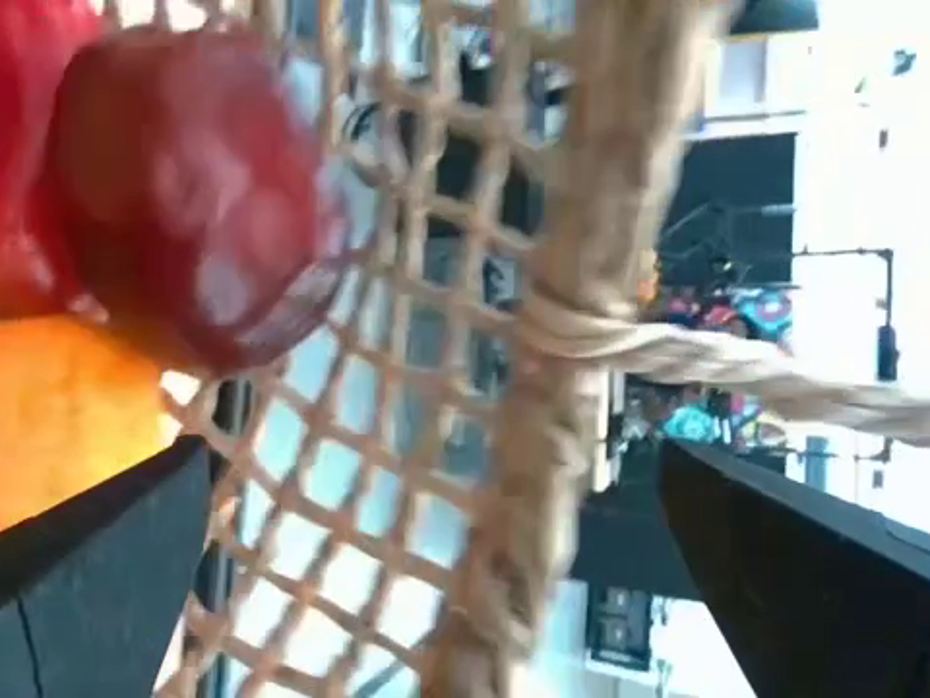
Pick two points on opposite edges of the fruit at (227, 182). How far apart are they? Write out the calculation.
Real size ≈ 7.0 cm
Endpoints: (70, 244), (319, 147)
Size in pixels = √((319 − 70)² + (244 − 147)²) = 267 px
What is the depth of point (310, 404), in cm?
21.1
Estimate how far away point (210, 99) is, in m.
0.149
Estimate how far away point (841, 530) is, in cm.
7.2
